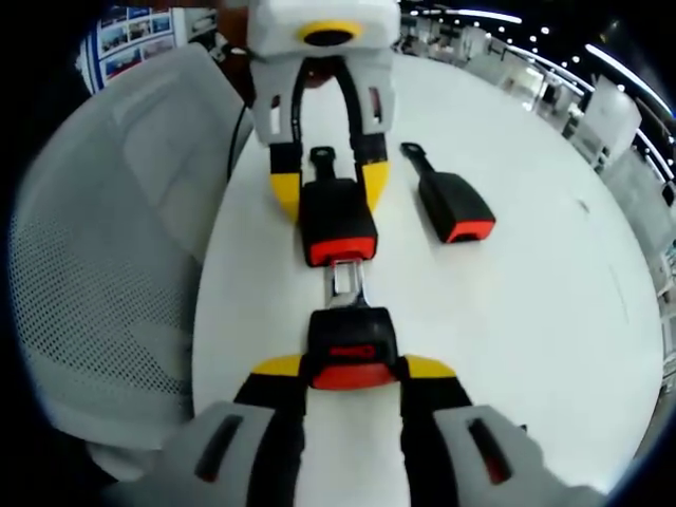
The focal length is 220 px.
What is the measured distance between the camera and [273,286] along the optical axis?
15.4cm

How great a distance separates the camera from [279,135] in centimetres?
12.6

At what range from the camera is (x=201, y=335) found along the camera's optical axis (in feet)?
0.430

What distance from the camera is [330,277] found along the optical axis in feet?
0.520

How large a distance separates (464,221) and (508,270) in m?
0.072

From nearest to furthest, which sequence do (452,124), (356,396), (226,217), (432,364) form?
(432,364) < (356,396) < (226,217) < (452,124)

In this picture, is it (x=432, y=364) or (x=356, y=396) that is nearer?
(x=432, y=364)

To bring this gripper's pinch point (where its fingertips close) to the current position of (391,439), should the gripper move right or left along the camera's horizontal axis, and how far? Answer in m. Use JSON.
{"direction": "right", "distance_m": 0.025}

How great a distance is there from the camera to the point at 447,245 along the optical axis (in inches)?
6.91

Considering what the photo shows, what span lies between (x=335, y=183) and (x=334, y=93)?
1.114 feet

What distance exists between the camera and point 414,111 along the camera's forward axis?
0.329m

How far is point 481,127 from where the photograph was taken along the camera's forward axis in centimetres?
33.2

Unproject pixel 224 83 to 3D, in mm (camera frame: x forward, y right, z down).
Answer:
(226, -185, -269)

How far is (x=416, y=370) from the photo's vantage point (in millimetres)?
88

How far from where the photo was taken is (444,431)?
0.151ft

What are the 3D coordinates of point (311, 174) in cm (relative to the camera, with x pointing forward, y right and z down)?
(21.8, -3.5, -8.7)

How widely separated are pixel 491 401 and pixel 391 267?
13.1 centimetres

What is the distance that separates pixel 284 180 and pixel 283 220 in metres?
0.047

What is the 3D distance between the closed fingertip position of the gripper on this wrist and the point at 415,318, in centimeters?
5.2

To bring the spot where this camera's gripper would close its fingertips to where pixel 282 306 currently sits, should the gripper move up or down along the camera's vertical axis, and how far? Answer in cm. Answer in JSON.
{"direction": "up", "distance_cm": 2.9}

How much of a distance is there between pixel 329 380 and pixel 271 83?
0.574ft

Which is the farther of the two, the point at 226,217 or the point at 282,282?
the point at 226,217

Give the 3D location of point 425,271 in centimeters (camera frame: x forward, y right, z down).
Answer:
(16.2, 6.1, 1.0)

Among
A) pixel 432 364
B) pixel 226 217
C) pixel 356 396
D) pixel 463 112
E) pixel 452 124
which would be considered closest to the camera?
pixel 432 364

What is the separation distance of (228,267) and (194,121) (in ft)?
0.780

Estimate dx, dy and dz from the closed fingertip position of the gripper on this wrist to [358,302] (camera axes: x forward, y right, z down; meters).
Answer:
(0.016, 0.005, -0.034)

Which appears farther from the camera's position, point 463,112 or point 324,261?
point 463,112
